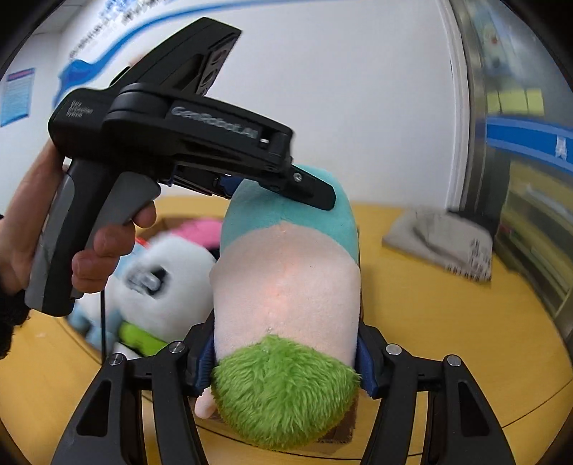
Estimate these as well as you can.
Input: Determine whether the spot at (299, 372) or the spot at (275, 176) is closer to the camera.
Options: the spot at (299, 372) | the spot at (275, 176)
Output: the spot at (299, 372)
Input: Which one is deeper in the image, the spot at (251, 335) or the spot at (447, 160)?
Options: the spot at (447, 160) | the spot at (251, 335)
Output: the spot at (447, 160)
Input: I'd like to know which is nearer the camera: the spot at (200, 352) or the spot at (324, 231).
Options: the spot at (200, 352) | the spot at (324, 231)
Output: the spot at (200, 352)
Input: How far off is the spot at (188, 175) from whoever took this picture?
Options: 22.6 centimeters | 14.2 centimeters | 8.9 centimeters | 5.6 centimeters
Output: 14.2 centimeters
